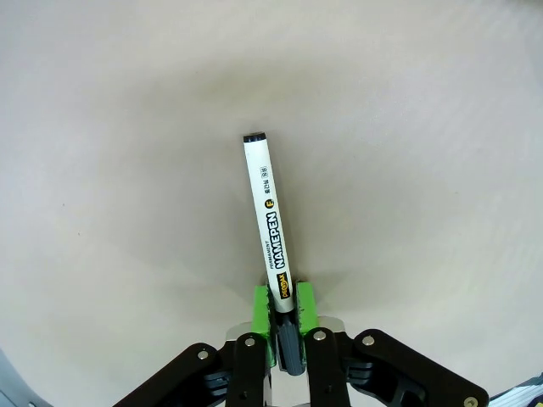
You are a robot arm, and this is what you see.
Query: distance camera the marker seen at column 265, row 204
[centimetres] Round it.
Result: 13 centimetres
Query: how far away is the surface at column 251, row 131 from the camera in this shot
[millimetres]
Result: 130 millimetres
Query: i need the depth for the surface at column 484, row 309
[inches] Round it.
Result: 6 inches
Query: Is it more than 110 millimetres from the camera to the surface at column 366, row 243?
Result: Yes
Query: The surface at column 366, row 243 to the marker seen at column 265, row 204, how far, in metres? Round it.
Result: 0.06 metres
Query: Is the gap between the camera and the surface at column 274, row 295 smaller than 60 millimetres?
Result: No
